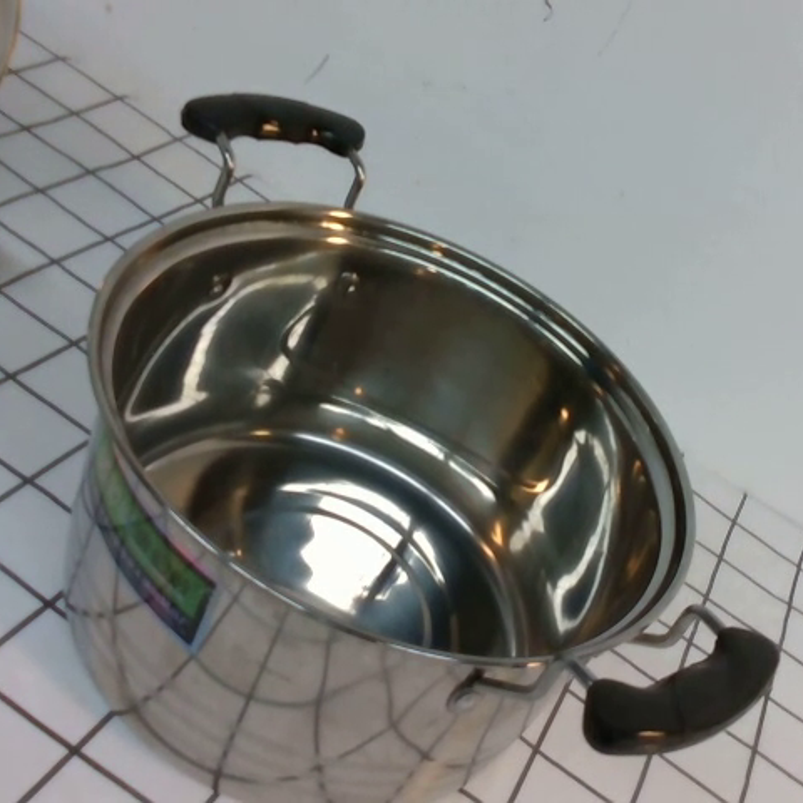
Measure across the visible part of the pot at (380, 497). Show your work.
Actual span ≈ 24.2 cm
Edges: (164, 745), (557, 306)
Span in pixels = √((557 − 164)² + (745 − 306)²) = 589 px
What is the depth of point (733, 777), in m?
0.486
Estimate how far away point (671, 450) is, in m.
0.423
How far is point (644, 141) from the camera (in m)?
0.580
